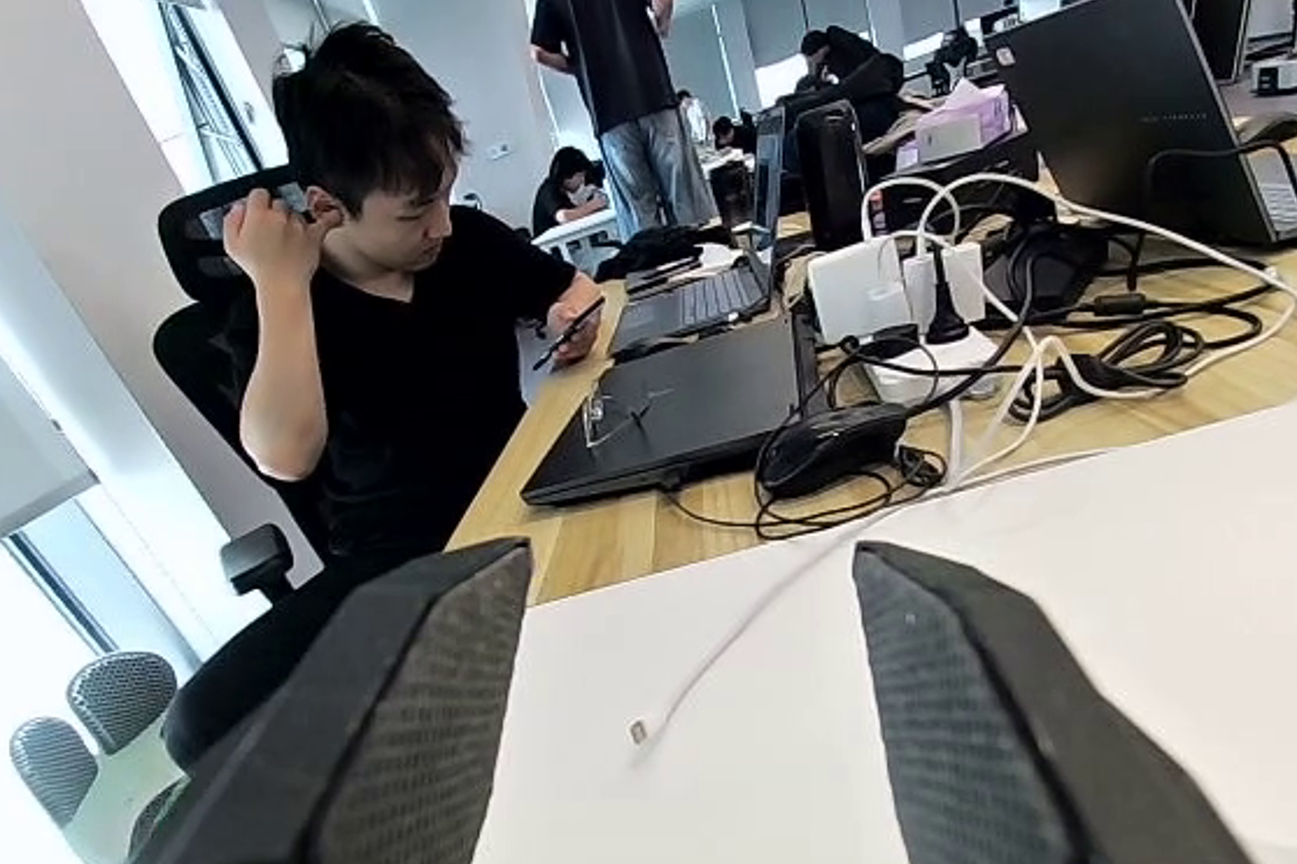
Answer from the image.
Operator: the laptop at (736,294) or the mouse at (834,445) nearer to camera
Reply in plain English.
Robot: In this photo, of the laptop at (736,294) and the mouse at (834,445), the one closer to the camera is the mouse.
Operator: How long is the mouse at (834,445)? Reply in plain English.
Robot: Physically, the mouse at (834,445) is about 98 millimetres in length.
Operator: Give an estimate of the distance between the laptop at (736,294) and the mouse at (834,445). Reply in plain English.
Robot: Measured in 3D, the distance from the laptop at (736,294) to the mouse at (834,445) is 464 millimetres.
